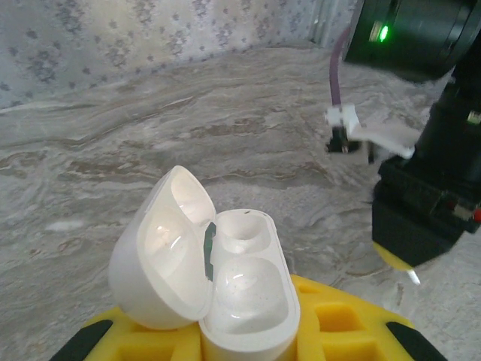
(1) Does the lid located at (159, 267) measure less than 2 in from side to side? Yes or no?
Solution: Yes
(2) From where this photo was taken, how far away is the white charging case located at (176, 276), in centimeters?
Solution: Roughly 5.9 cm.
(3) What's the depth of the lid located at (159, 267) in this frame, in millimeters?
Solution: I'd estimate 57 mm.
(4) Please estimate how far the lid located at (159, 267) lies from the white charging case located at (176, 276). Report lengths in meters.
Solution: Roughly 0.004 m.
